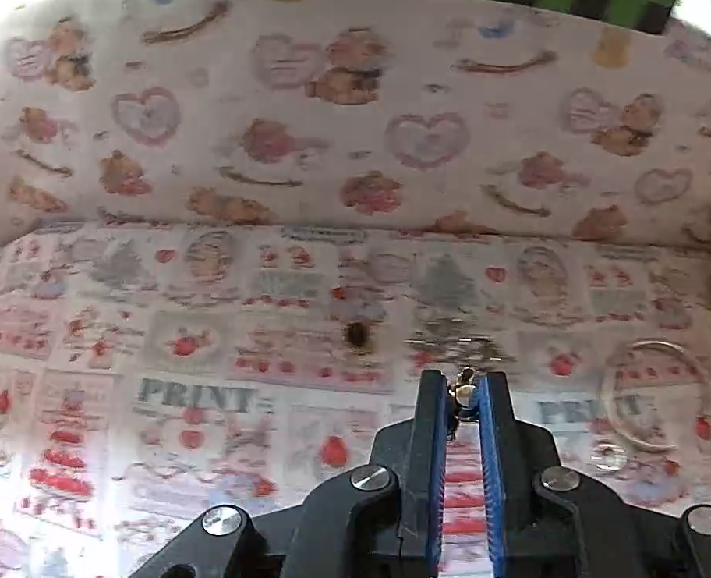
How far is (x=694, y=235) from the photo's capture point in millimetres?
246

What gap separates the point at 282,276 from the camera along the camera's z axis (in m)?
0.23

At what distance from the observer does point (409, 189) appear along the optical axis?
232 millimetres

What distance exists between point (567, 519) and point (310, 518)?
0.04m

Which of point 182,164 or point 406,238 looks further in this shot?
point 406,238

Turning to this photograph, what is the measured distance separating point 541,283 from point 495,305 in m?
0.03

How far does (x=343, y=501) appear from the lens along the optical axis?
71mm

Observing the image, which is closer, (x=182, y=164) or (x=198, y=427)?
(x=198, y=427)

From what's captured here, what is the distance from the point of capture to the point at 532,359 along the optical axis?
21.1cm

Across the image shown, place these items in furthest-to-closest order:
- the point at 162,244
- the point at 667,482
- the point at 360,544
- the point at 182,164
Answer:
the point at 162,244 → the point at 182,164 → the point at 667,482 → the point at 360,544

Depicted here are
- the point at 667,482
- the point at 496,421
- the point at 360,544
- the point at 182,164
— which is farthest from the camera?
the point at 182,164

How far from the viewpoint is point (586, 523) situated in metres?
0.06

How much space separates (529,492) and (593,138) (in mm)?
184

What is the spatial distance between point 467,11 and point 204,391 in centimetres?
18.5

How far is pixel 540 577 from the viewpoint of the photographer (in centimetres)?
6.1

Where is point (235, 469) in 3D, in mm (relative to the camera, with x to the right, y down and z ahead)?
(-50, 71, 177)

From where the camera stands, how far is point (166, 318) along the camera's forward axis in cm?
21.8

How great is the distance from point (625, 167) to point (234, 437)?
222 mm

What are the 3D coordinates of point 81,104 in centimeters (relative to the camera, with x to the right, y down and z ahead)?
(-13.6, -8.3, 19.1)

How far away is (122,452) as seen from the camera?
0.18m

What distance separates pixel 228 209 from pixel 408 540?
209mm

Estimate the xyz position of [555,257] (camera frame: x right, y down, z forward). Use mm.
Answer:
(109, -17, 245)

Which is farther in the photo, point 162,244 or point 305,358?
point 162,244
